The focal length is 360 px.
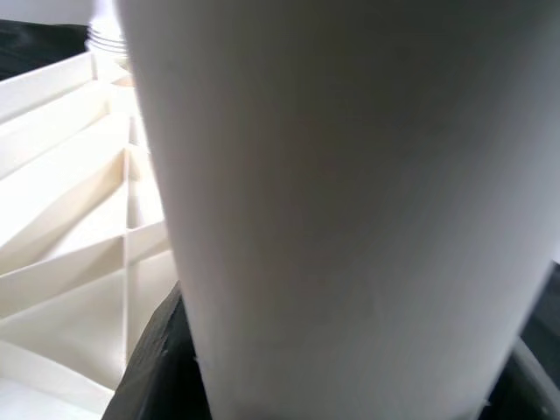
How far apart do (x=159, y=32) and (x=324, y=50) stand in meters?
0.023

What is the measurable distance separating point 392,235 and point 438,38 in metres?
0.026

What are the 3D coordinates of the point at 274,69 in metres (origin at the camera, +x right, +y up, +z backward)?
(-0.001, 0.017, -0.045)

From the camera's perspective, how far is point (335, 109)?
0.148ft

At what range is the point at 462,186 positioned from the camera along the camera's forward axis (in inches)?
1.89

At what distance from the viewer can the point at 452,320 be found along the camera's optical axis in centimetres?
5.6

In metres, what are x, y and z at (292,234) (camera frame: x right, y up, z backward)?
(0.002, -0.004, -0.052)

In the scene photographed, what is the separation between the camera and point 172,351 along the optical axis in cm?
6.1

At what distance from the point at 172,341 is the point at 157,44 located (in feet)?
0.160

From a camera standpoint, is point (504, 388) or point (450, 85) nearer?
point (450, 85)

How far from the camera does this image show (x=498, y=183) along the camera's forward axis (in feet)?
0.159

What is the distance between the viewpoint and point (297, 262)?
5.3 cm

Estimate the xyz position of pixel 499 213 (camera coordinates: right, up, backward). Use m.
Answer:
(0.032, -0.001, -0.050)

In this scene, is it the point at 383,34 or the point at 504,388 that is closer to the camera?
the point at 383,34

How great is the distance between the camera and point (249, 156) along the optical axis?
5.0 centimetres

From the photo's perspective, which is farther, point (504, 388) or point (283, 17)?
point (504, 388)

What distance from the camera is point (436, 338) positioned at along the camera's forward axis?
0.187 ft

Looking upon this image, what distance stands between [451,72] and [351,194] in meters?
0.019

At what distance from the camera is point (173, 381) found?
0.059 m

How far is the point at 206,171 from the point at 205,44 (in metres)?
0.018

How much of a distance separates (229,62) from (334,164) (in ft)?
0.063
